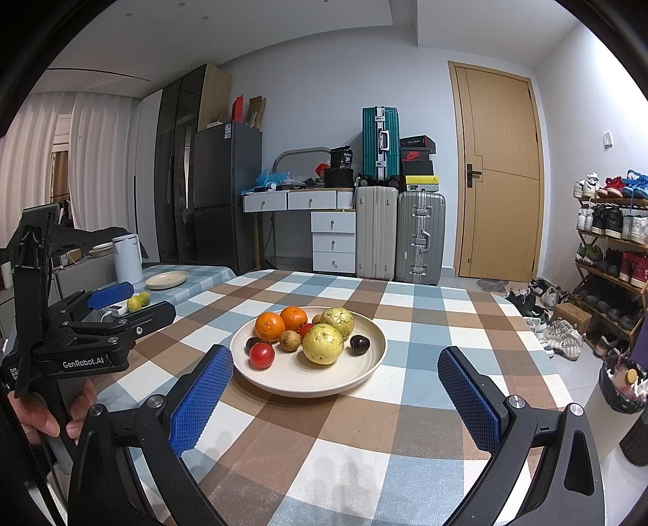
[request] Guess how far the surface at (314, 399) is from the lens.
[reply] 0.24 m.
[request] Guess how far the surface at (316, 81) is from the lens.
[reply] 1.99 m.
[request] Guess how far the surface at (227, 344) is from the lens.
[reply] 0.33 m.
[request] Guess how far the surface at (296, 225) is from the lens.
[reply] 2.46 m.
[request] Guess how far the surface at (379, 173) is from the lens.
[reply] 1.72 m.
